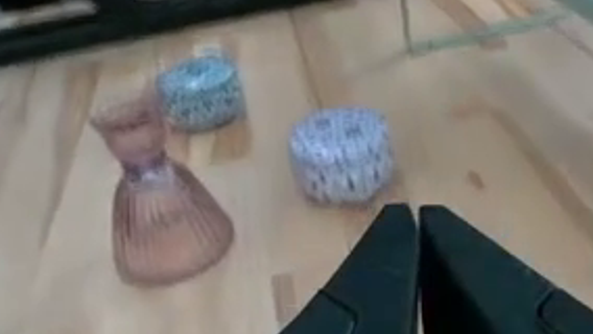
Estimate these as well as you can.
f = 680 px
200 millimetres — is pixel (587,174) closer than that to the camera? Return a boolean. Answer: False
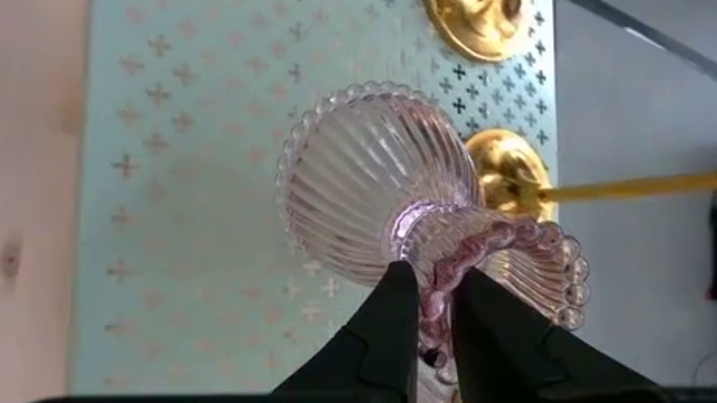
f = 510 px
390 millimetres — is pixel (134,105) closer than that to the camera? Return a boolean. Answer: True
